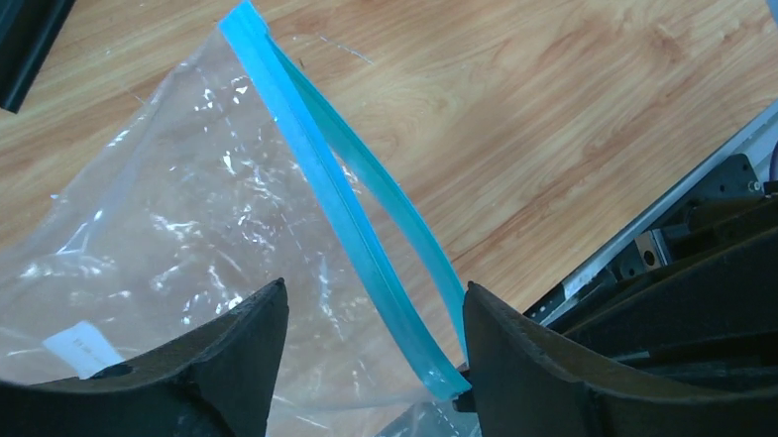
1. Tool tip moves 2 inches along its heading. Still short of the white label located at (81, 346) afterwards?
nope
2. Tool tip moves 1.5 inches along its heading. Still short of the light-blue zipper located at (268, 66) afterwards?
yep
3. Identify whether the light-blue zipper located at (268, 66) is left or right of the gripper in the image.
left
4. Left/right offset of the white label located at (81, 346) with respect to the end effector, in inches? No need to be exact.
left by 7 inches
